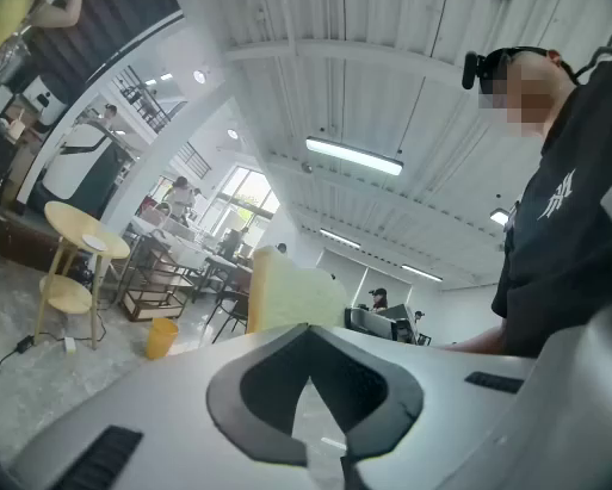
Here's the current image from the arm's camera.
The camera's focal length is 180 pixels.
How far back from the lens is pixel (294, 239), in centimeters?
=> 403.3 cm.
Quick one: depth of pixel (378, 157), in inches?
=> 57.9 in.
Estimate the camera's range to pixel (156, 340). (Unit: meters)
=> 0.909 m.
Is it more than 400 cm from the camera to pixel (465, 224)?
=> Nope.
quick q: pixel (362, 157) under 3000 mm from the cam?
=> Yep.
